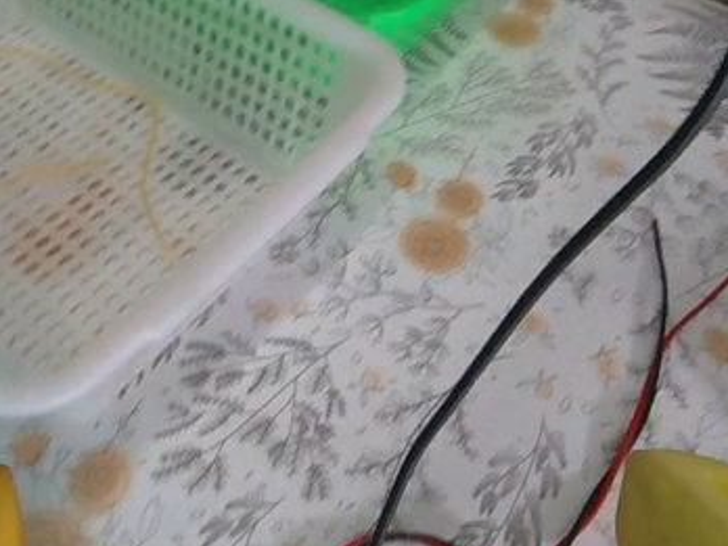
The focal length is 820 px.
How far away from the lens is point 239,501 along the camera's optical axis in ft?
1.249

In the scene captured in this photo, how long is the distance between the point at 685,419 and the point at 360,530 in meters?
0.176

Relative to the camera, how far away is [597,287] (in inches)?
18.59

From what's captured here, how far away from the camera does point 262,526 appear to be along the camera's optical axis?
376 mm

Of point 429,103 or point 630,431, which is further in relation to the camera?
point 429,103

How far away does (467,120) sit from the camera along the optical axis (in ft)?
1.773

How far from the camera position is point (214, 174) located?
483 mm

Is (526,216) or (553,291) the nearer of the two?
(553,291)

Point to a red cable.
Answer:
[714, 298]

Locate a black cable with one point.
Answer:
[607,214]

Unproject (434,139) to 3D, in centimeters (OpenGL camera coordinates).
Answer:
(4.5, 8.7, -52.7)

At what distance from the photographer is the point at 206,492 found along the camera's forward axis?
0.381 meters

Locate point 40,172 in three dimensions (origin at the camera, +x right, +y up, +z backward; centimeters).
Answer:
(-19.3, 6.0, -47.1)

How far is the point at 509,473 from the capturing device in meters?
0.403

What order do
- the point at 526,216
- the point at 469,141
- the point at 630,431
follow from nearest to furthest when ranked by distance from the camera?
the point at 630,431
the point at 526,216
the point at 469,141

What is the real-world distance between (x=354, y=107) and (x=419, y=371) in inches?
5.49

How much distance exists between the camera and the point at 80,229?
45.0cm

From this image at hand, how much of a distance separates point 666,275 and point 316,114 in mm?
218

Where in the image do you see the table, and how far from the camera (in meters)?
(465, 170), 0.515 meters

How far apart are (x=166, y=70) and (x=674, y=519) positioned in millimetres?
475
